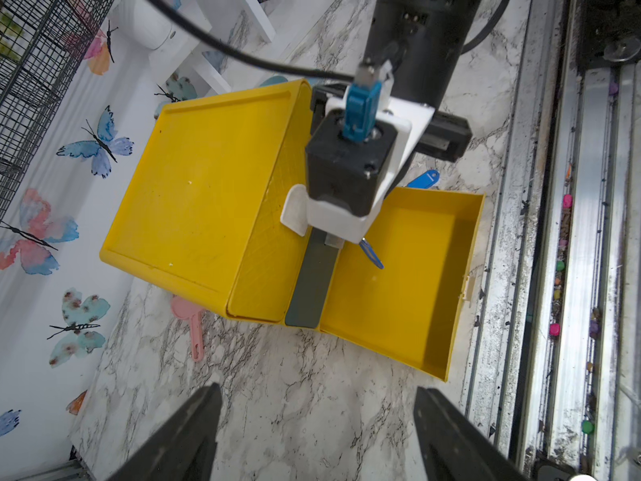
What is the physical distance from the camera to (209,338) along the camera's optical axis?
18.34 inches

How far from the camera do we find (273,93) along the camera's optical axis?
0.228m

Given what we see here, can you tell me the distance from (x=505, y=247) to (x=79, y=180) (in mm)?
755

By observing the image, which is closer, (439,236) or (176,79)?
(439,236)

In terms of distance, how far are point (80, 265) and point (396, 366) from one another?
649mm

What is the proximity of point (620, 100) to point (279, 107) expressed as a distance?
0.380 meters

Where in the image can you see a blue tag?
(371, 255)

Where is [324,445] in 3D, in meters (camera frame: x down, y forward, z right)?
(0.240, 0.334, 0.005)

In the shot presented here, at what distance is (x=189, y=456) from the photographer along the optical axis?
72mm

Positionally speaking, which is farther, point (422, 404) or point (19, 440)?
point (19, 440)

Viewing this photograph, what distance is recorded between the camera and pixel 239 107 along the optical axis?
9.82 inches

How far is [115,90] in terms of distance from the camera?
0.576 meters

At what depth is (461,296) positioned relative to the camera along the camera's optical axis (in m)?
0.254

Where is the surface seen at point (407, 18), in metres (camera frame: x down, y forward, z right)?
(-0.105, 0.139, 0.044)

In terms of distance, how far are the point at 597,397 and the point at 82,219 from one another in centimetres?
82.7

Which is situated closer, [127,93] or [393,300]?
[393,300]

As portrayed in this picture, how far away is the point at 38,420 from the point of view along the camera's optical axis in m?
0.517

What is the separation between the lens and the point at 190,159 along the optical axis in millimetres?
258
